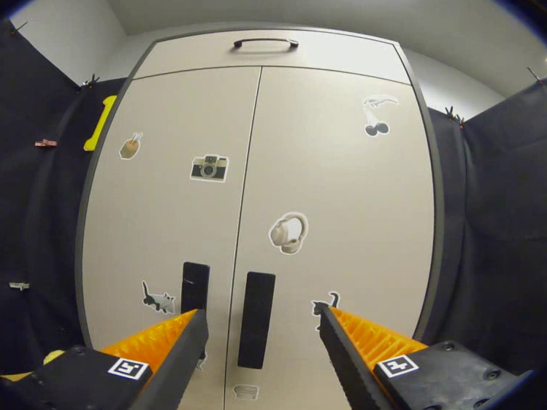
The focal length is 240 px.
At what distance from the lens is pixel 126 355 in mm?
76

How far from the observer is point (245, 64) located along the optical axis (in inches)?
12.59

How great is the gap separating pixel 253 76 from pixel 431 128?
290mm

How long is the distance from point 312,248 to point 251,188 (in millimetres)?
108

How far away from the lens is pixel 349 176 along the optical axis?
0.906 feet

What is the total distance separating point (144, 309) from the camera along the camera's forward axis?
0.831 ft

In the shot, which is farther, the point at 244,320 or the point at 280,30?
the point at 280,30

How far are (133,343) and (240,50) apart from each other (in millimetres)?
466

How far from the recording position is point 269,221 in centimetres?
27.1

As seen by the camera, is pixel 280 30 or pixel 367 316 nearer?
pixel 367 316

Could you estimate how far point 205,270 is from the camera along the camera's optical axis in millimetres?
256

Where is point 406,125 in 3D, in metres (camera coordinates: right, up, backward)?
(0.195, 0.131, -0.284)

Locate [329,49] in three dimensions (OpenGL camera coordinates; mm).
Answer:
(104, 313, -321)

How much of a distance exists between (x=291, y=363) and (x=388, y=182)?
11.52 inches

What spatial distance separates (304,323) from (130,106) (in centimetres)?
45.6

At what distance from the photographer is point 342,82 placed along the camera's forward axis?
0.304m

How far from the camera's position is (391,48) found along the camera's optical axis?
321 millimetres

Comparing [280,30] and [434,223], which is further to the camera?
[280,30]

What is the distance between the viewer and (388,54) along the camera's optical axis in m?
0.317

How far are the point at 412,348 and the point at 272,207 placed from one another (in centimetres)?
22.0

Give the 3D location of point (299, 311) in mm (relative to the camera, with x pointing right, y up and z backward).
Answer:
(32, -143, -249)
